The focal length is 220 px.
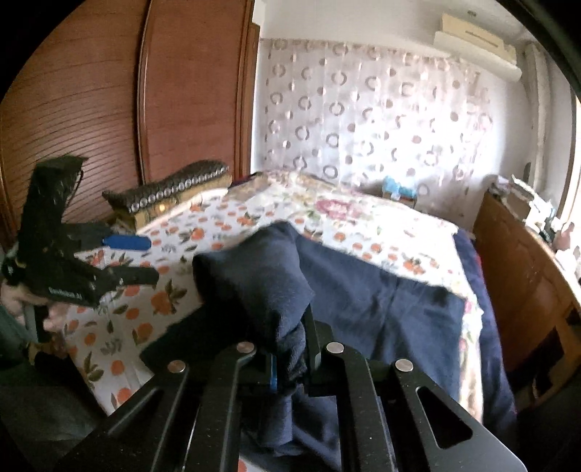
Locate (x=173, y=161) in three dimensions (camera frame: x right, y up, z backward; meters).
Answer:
(-0.527, 0.414, -0.915)

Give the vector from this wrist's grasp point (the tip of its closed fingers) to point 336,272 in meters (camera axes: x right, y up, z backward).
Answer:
(0.053, 0.012, -0.126)

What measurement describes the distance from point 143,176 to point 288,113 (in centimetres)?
162.5

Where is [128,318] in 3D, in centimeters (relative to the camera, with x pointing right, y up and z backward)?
(-17.4, -7.5, -20.1)

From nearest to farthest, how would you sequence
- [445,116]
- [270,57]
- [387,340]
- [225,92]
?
1. [387,340]
2. [225,92]
3. [445,116]
4. [270,57]

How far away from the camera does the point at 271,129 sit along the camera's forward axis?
82.03 inches

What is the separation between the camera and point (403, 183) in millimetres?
1829

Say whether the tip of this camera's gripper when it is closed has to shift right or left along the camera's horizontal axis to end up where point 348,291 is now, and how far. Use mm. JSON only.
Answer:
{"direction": "right", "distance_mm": 63}

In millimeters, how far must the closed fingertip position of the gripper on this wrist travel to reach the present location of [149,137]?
976

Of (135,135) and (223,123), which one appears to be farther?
(223,123)

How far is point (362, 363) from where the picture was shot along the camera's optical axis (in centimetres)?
7.5

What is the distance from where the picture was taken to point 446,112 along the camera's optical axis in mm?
1320

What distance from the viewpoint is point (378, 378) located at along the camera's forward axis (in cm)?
7.2

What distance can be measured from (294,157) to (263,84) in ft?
2.763

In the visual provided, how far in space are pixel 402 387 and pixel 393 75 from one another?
2162 millimetres

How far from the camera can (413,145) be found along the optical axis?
162.4 cm

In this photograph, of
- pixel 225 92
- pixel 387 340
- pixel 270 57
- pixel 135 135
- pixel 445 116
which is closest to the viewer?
pixel 387 340

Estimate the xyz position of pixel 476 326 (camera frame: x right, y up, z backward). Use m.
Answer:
(0.642, -0.258, -0.556)

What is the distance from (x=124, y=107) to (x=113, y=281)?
0.837m

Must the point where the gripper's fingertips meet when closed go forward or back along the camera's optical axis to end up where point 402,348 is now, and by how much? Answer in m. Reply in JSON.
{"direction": "forward", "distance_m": 0.048}

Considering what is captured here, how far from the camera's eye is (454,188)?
63.41 inches

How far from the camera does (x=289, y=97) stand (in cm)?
182.6

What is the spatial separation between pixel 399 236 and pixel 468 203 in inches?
49.56

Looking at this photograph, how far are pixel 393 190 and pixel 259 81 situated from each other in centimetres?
165.9

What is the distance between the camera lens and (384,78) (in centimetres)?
140.5

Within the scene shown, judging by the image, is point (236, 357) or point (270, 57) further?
point (270, 57)

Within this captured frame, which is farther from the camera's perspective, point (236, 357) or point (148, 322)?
point (148, 322)
